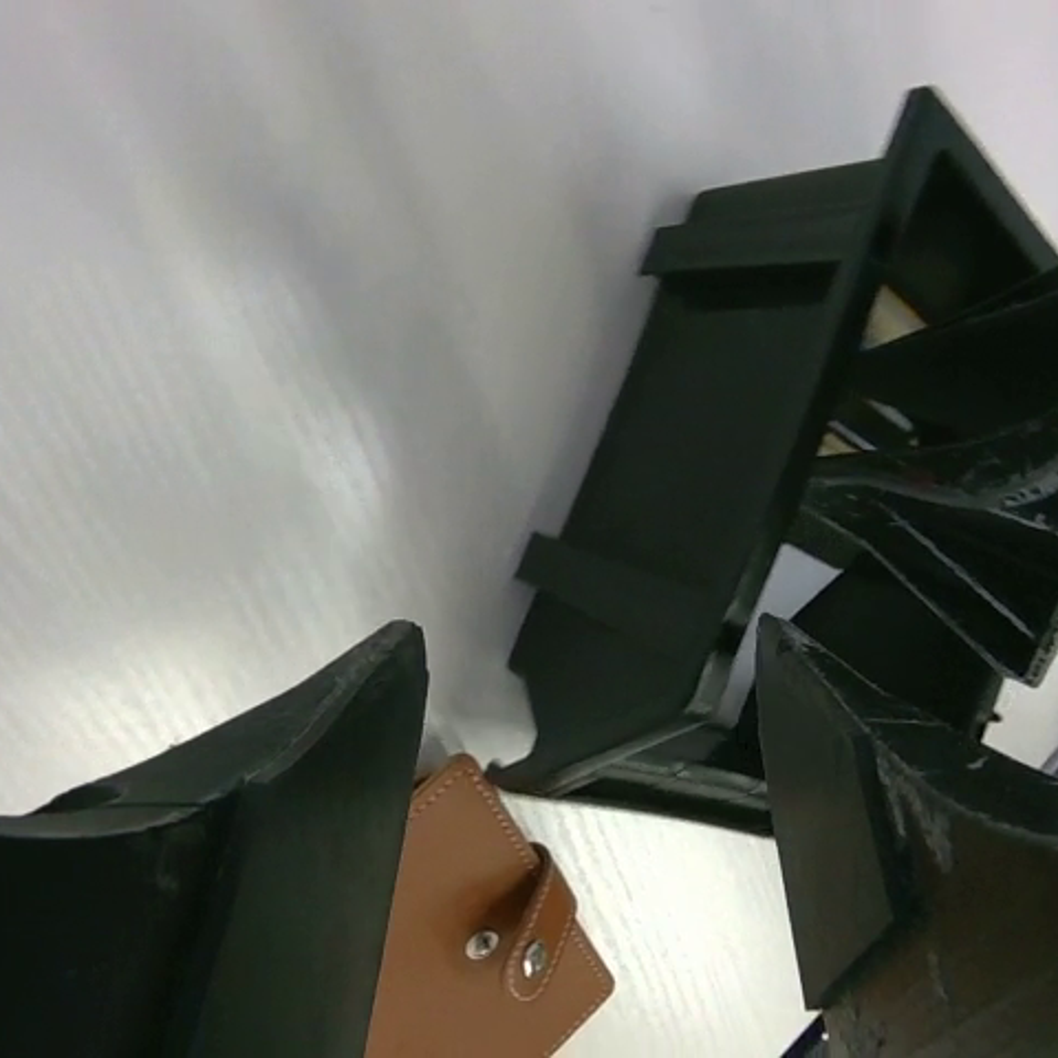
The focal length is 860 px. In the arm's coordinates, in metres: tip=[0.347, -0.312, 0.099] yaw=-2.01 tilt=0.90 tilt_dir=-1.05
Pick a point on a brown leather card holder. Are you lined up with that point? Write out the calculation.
Brown leather card holder: at (490, 970)
Where the gripper would land if lowered vertically: (401, 563)
Error right in the picture ≈ 0.017 m
Error up in the picture ≈ -0.116 m
Picture right, in the arm's axes = (cos(yaw), sin(yaw)) = (cos(-2.01), sin(-2.01)) = (-0.425, -0.905)
Picture up, in the arm's axes = (-sin(yaw), cos(yaw)) = (0.905, -0.425)
Move = error right × picture right + error up × picture up = 0.017 × (-0.425, -0.905) + (-0.116) × (0.905, -0.425) = (-0.112, 0.034) m
Target = tip + move = (0.347, -0.312) + (-0.112, 0.034) = (0.235, -0.278) m
Distance to move = √((-0.112)² + 0.034²) = 0.117 m
Lined up (within 0.02 m)? 0.117 ≥ 0.02, so no
